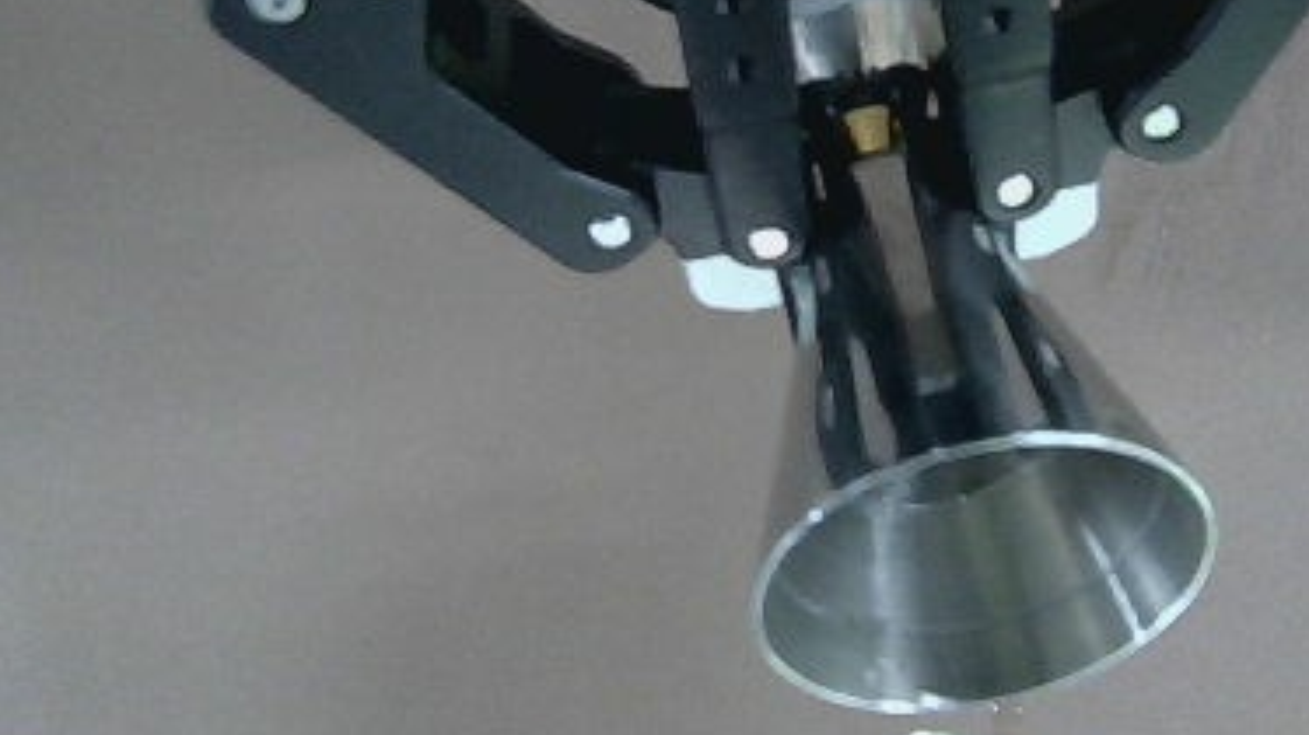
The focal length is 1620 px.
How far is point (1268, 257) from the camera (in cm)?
34.5
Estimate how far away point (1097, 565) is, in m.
0.187
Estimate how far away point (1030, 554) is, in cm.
18.9
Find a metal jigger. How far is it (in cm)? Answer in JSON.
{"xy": [992, 533], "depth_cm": 18.9}
